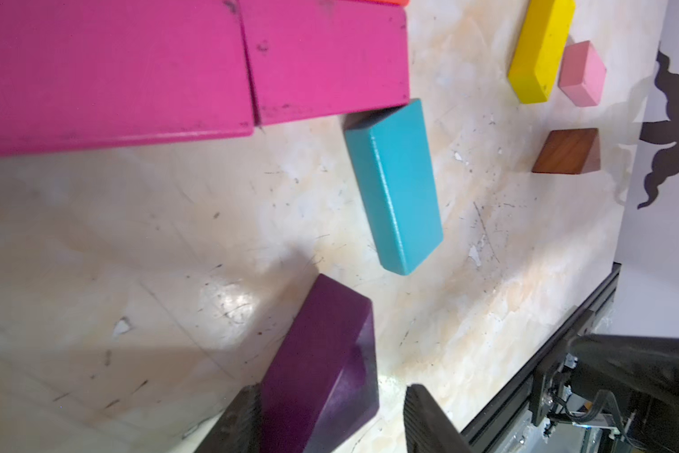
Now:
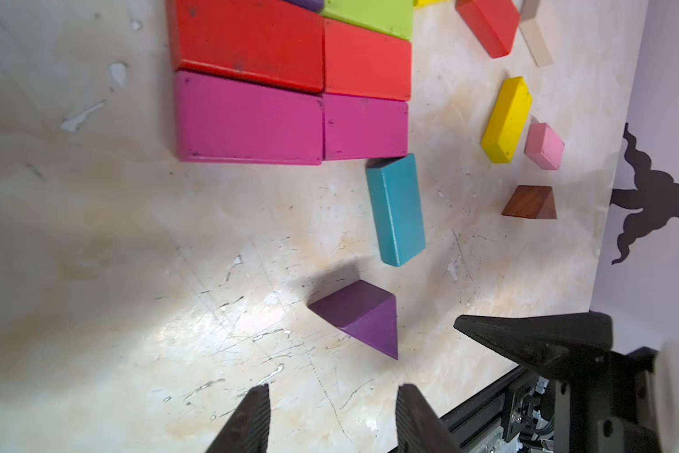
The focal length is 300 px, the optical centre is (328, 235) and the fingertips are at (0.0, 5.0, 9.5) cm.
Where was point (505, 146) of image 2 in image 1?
[542, 77]
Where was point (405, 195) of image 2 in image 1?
[410, 166]
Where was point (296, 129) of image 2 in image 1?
[185, 67]
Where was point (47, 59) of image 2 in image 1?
out of view
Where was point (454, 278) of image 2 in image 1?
[477, 264]
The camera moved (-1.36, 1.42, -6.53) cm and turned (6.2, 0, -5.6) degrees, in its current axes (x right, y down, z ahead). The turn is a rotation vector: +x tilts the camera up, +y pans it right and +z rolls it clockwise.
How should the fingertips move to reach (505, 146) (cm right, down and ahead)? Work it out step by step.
In image 1: (542, 77)
Lens distortion: small
With the camera's turn undone = (542, 77) rotated by (-6.2, 0, 5.6) degrees = (545, 137)
Parallax in x = 545 - 505 = 40 px
Pixels from centre = 545 - 328 = 217 px
Depth = (focal length * move right - pixels from centre * move ahead) / parallax = (300 * (-1.36) - 217 * (-6.53)) / 40 = (-408 - (-1417.01)) / 40 = 1009.01 / 40 = 25.2 cm
Right of the camera ~ 14.9 cm
Down from the camera ~ -7.0 cm
Offset = (right, down, depth) - fingertips = (14.9, -7.0, 25.2) - (0.0, 5.0, 9.5) = (14.9, -12.0, 15.7) cm
Between the fingers? no
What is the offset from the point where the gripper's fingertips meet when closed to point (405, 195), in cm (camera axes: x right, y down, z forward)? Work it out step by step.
In image 1: (410, 166)
Lens distortion: small
With the camera's turn undone = (410, 166) rotated by (-6.2, 0, 5.6) degrees = (413, 208)
Parallax in y = 208 - 195 = 13 px
Pixels from centre = 208 - 235 = -27 px
Depth = (focal length * move down - pixels from centre * move ahead) / parallax = (300 * 1.42 - (-27) * (-6.53)) / 13 = (426 - 176.31) / 13 = 249.69 / 13 = 19.2 cm
Right of the camera ~ 4.9 cm
Down from the camera ~ -2.4 cm
Offset = (right, down, depth) - fingertips = (4.9, -2.4, 19.2) - (0.0, 5.0, 9.5) = (4.9, -7.4, 9.7) cm
Between the fingers? no
